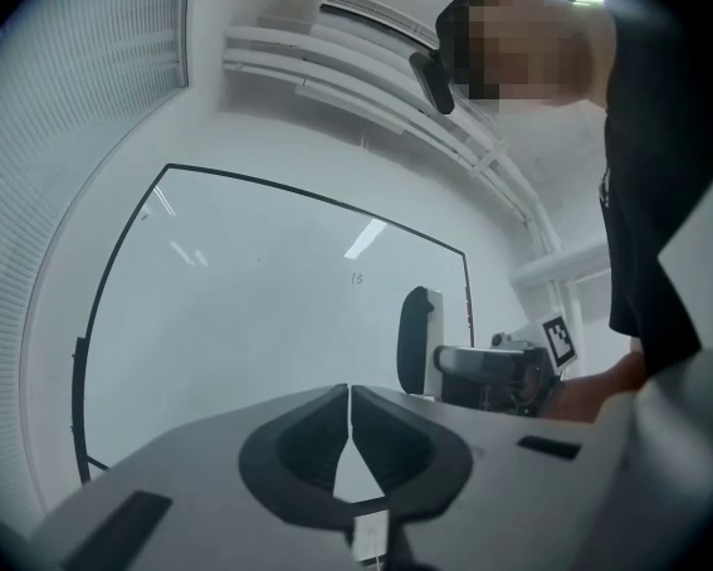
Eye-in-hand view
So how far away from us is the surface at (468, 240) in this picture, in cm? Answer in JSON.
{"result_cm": 139.7}
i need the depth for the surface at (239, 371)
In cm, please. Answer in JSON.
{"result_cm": 35.9}
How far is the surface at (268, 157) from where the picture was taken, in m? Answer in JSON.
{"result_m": 0.907}
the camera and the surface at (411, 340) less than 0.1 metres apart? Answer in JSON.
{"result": false}
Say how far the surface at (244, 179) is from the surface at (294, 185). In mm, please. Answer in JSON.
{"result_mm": 444}
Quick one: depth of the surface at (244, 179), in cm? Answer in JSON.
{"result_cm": 50.8}
